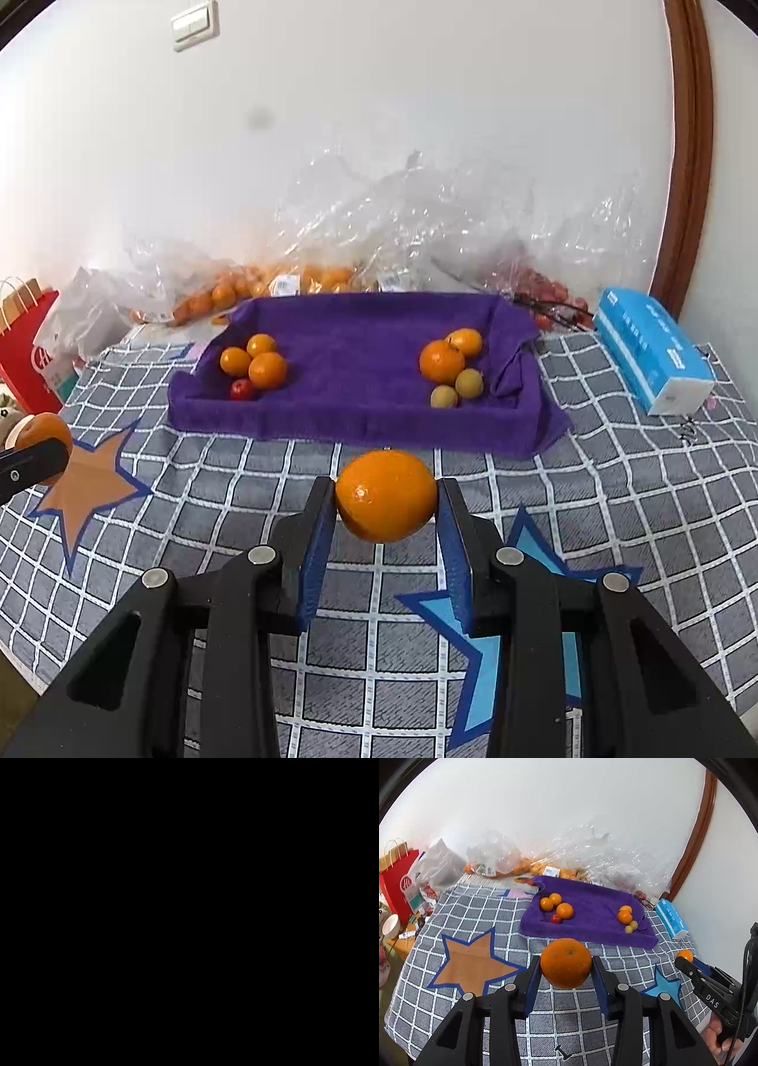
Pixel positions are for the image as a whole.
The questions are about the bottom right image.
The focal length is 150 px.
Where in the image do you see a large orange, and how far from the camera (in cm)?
(566, 962), 10.2 cm

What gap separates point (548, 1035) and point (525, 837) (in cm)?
59.1

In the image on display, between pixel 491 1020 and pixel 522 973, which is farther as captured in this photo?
pixel 522 973

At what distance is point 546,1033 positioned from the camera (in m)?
0.17

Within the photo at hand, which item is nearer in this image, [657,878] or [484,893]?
[484,893]

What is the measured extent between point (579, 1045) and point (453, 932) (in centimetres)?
32.6

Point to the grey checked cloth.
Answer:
(478, 909)

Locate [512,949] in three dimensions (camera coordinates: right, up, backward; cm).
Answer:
(-10.3, -5.1, -26.3)

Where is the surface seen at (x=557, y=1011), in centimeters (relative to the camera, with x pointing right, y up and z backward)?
(-1.4, -14.1, -20.2)

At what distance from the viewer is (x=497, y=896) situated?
14.46 inches

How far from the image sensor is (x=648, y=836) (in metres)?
0.48

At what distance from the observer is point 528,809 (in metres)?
0.39

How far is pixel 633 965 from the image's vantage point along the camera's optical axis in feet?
1.02

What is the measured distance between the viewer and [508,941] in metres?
0.27

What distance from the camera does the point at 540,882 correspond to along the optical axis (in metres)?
0.37

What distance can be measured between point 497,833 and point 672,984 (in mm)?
610

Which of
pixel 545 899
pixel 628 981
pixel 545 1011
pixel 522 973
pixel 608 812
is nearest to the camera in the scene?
pixel 522 973

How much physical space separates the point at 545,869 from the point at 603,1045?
512mm

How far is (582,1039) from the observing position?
175 mm
